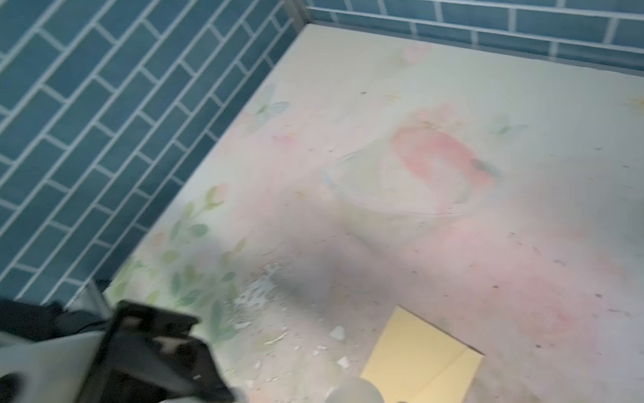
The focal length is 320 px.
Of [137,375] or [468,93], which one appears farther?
[468,93]

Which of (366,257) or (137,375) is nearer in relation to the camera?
(137,375)

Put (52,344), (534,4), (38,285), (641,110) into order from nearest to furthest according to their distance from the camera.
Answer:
(52,344) < (641,110) < (534,4) < (38,285)

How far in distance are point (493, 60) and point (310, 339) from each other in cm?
47.6

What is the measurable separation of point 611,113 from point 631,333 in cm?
24.9

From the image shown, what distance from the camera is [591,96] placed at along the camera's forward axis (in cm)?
39.8

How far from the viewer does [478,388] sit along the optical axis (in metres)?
0.302

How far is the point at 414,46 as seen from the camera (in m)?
0.591

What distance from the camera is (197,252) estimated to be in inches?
23.70

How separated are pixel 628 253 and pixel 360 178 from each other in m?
0.336

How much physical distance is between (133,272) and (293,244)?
1.229 ft

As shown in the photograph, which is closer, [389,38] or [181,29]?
[389,38]

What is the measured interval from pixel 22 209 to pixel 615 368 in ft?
2.854

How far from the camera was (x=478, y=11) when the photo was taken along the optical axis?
0.505m

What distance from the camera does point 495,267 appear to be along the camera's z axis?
1.154 ft

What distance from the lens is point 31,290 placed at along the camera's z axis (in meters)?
0.647

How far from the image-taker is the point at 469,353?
32.0 cm

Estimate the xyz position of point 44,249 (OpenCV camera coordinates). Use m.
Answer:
(-0.519, 0.089, 0.641)

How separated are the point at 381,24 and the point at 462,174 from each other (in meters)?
0.396

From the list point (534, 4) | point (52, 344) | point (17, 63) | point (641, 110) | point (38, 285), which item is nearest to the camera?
point (52, 344)

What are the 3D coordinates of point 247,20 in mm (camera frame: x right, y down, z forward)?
(-158, -364, 761)

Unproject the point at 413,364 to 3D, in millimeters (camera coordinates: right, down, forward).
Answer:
(106, 175, 341)

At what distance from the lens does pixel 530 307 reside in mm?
316
